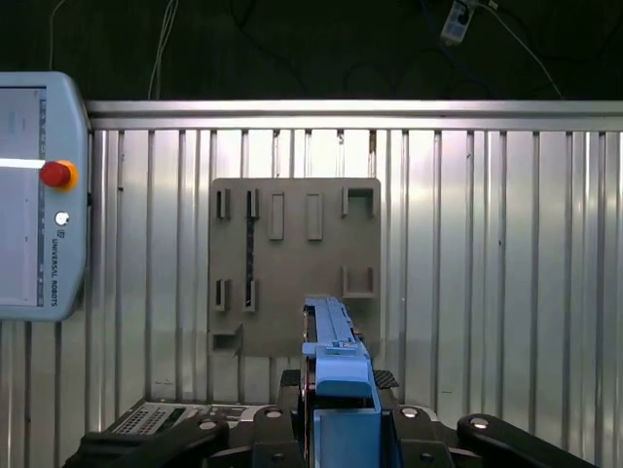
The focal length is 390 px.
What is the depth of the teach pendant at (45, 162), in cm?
46.1
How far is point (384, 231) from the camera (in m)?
0.481
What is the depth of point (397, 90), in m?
1.305
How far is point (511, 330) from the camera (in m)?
0.468
